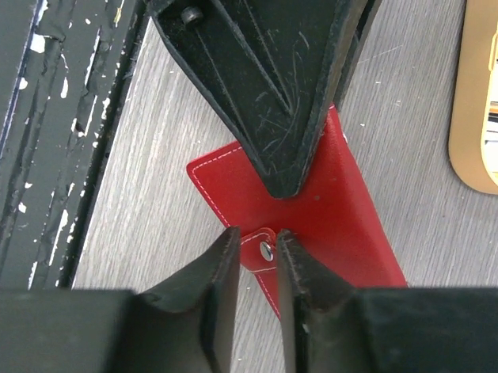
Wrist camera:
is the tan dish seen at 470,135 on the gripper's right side yes
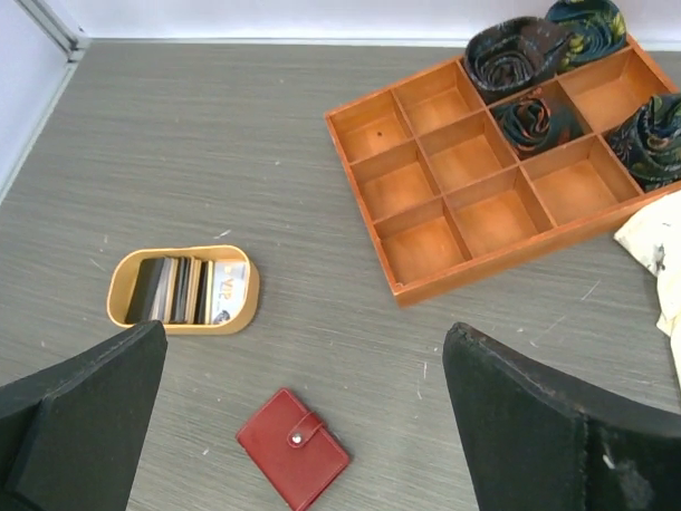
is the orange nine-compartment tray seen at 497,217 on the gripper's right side yes
